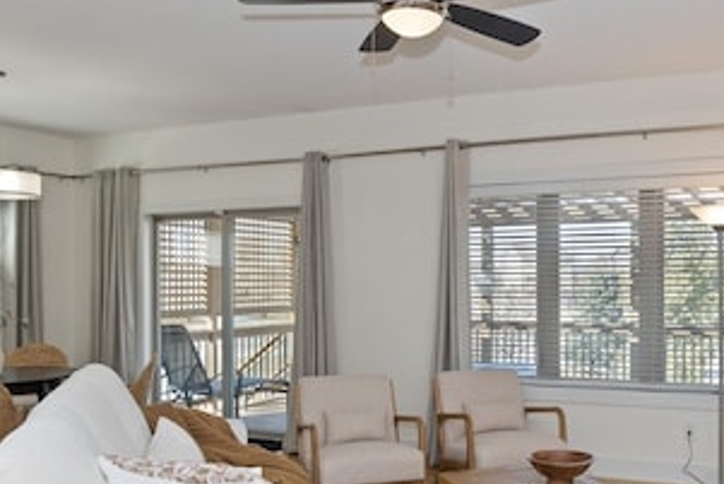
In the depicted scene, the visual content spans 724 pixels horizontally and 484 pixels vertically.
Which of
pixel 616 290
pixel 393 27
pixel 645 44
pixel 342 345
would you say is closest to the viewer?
pixel 393 27

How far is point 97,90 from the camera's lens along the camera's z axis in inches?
243

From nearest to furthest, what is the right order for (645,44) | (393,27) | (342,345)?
(393,27), (645,44), (342,345)

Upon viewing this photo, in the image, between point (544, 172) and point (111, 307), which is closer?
point (544, 172)

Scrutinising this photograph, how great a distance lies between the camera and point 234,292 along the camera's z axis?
23.3ft

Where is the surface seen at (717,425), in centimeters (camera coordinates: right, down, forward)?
(233, 120, 474)

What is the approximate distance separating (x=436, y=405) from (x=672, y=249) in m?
1.96

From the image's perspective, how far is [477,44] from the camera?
471cm

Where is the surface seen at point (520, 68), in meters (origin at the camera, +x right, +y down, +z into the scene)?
(1.07, -1.15, 5.14)

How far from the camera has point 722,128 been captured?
16.0ft

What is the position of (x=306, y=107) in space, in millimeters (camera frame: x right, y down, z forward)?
(-406, -1074, 6525)

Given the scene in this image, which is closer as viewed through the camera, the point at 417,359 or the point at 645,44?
the point at 645,44

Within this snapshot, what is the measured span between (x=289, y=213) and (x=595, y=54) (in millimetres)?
3078

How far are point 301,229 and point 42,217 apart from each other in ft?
8.90

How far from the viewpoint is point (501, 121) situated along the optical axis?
229 inches

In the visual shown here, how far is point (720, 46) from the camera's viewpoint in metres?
4.51

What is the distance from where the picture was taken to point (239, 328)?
23.3ft

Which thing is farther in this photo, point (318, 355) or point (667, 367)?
point (318, 355)

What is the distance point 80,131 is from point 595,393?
5261 mm

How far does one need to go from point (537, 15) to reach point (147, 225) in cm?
462

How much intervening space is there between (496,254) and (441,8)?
3.23 meters

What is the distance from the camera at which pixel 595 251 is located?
545 centimetres

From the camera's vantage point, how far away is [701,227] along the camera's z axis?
503 centimetres
